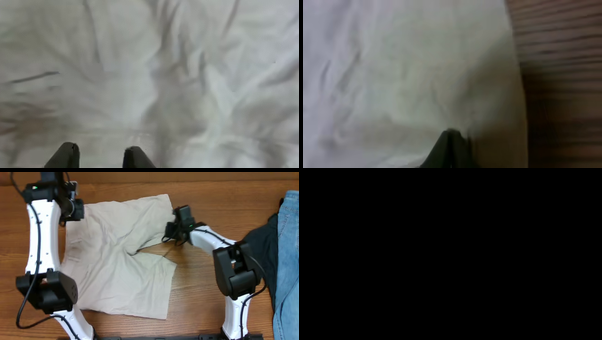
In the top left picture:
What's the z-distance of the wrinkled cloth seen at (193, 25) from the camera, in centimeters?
30.2cm.
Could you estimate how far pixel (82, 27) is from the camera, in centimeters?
28.3cm.
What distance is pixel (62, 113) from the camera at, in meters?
0.296m.
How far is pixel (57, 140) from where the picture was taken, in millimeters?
301mm.
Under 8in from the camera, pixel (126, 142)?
Nope.
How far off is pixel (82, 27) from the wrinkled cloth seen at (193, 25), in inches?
4.4in.
